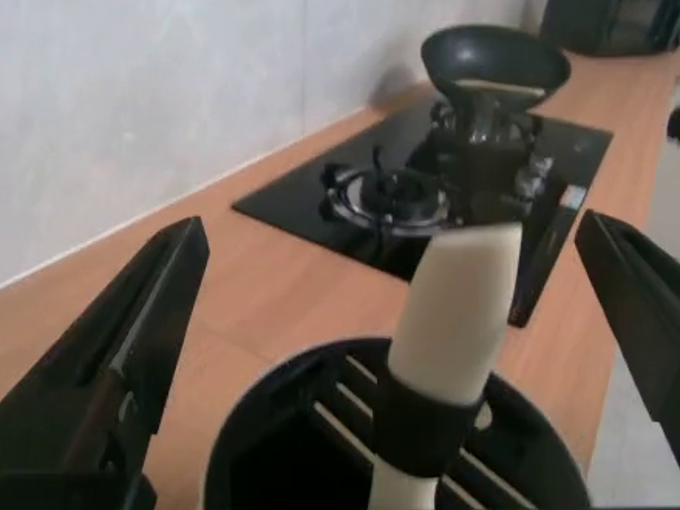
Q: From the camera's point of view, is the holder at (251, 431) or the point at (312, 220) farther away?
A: the point at (312, 220)
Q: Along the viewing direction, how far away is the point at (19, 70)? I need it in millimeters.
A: 479 mm
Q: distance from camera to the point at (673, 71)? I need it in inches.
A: 55.5 in
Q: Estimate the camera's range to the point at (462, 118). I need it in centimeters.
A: 81.8 cm
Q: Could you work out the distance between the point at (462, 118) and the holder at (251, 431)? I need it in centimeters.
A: 72.8 cm
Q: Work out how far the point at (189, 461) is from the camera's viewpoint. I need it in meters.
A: 0.385 m
